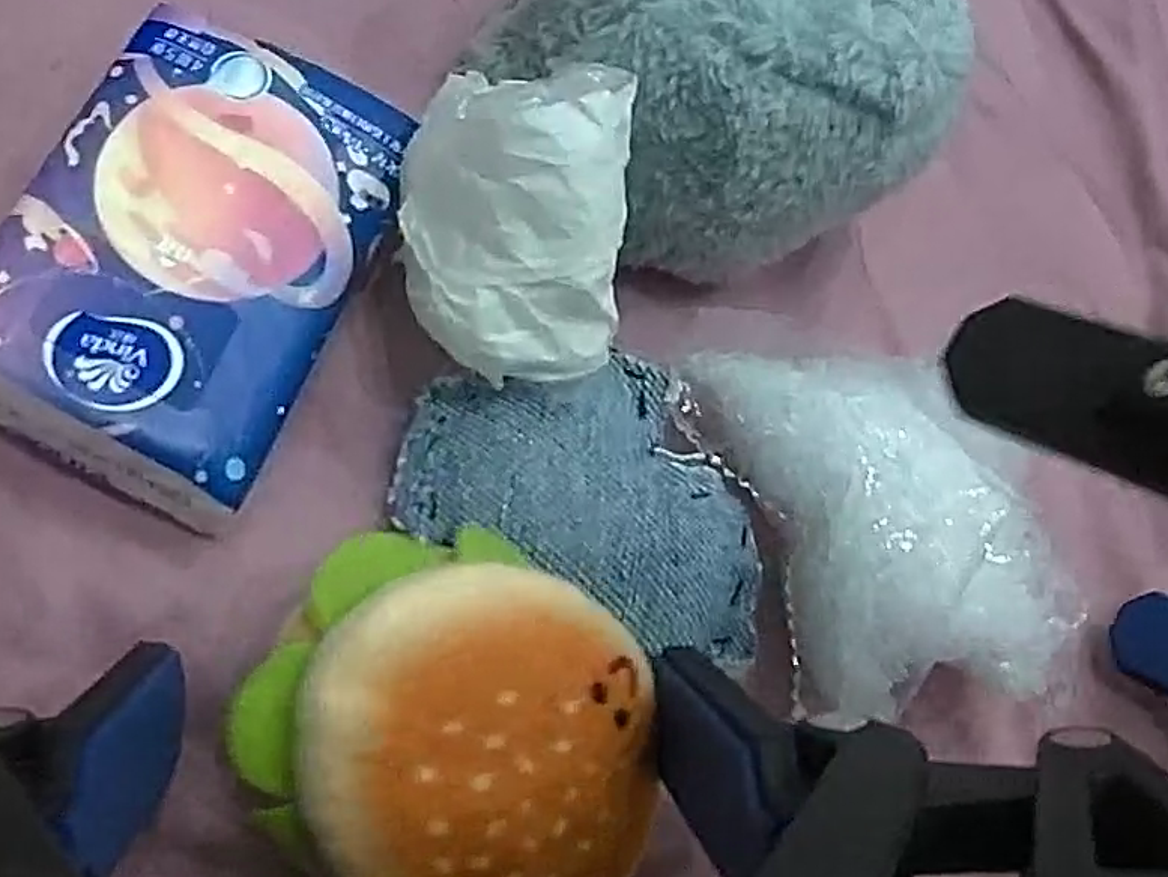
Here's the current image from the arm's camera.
> Quick check: width of the tissue pack, in m? Digits only.
0.048
> Depth reading at the tissue pack, in m? Digits only.
0.148
> Tell me how far into the scene the burger plush sits, measured from the camera. (Unit: m) Digits only.
0.114
